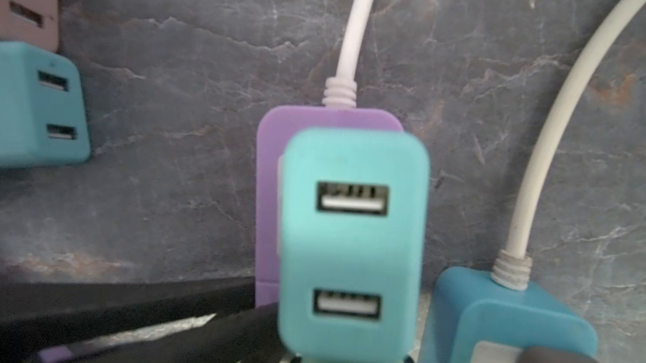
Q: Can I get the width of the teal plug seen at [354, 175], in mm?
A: 24mm
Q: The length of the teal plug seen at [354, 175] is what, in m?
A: 0.04m
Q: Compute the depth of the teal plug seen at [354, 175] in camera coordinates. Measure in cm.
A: 5cm
